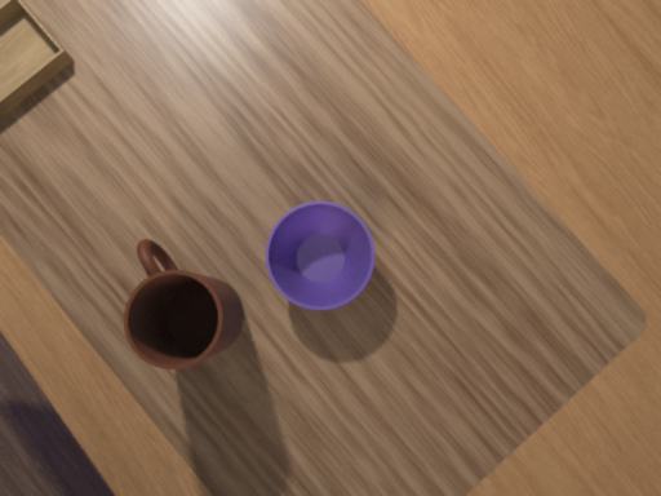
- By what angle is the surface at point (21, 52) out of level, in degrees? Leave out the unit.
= 0
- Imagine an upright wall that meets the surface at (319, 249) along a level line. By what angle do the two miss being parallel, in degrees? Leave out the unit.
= 90
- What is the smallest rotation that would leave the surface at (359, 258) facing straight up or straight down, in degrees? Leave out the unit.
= 60
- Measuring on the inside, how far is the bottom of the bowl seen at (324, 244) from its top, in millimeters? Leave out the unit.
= 38
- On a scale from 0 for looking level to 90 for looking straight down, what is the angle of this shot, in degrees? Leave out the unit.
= 84
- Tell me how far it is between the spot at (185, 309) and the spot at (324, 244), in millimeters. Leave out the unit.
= 137
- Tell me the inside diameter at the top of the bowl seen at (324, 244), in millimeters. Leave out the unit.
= 86
